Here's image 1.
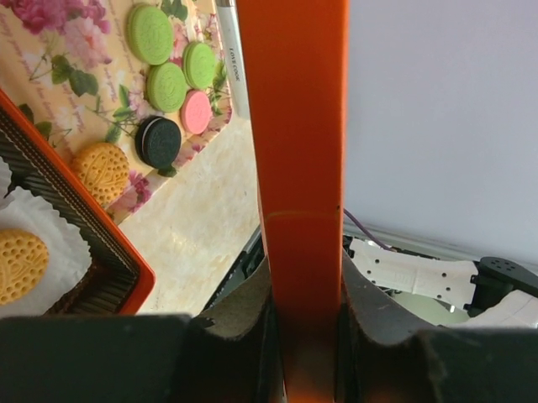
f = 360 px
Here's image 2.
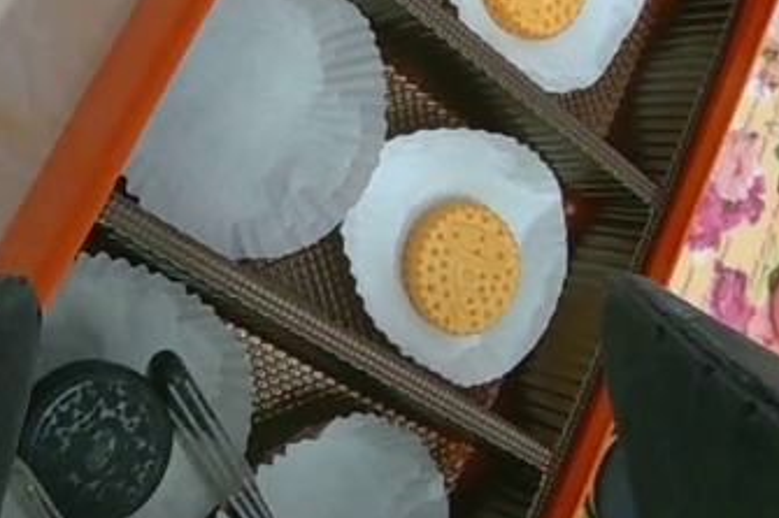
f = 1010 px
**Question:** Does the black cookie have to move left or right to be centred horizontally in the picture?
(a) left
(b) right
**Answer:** b

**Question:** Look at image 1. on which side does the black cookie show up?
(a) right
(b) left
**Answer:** b

